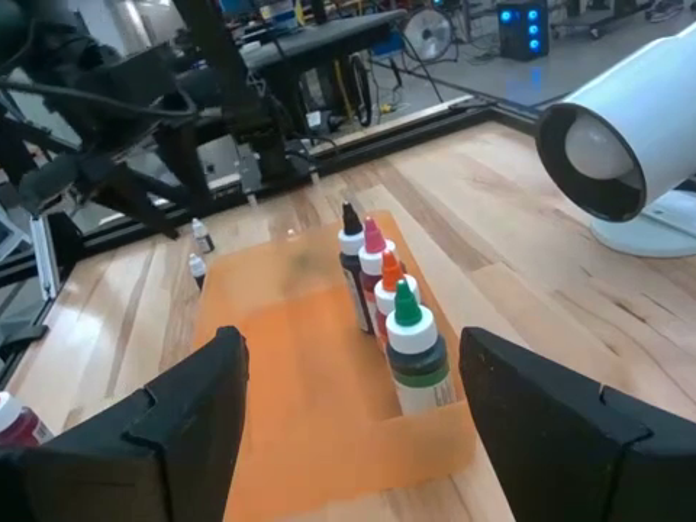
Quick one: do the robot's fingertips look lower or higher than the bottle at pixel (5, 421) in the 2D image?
Higher
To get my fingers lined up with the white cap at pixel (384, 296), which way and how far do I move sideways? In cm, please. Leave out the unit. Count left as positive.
-3.5
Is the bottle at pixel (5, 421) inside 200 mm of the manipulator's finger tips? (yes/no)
No
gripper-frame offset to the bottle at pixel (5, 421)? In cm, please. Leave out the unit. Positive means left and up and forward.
[21.4, -15.1, 15.8]
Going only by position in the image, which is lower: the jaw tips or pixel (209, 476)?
Pixel (209, 476)
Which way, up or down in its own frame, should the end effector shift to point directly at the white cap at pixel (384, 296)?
down
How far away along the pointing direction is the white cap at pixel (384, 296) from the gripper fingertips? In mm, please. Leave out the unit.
172
